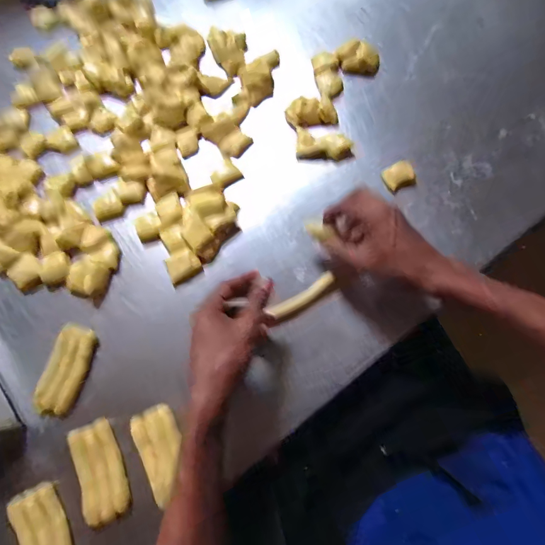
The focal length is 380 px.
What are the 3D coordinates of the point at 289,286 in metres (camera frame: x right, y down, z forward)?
(0.023, 0.017, 0.520)

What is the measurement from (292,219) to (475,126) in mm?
317

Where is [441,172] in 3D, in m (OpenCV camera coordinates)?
(0.245, -0.144, 0.535)

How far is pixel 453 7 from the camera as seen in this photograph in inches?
24.01

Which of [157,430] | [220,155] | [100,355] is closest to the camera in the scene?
[157,430]

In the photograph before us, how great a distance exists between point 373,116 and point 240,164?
220mm

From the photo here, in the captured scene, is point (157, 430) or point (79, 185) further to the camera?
point (79, 185)

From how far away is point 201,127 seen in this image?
569mm

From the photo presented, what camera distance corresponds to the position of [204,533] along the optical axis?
0.35 metres

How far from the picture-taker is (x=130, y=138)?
0.57 metres

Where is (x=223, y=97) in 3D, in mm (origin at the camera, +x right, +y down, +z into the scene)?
(-79, -285, 606)

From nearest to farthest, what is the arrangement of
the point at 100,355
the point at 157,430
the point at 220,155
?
the point at 157,430
the point at 100,355
the point at 220,155

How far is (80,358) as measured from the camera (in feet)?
1.62

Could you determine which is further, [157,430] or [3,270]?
[3,270]

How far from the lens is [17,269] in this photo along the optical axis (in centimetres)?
52.7

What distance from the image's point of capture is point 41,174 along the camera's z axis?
58.3 centimetres

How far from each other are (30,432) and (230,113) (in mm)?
508

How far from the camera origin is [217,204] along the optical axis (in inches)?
20.13

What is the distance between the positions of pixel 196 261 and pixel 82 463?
0.26 metres

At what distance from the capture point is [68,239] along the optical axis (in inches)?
20.83

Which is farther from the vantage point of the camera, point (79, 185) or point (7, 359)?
point (79, 185)

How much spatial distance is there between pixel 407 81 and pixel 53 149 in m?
0.57

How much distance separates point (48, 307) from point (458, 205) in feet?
1.88
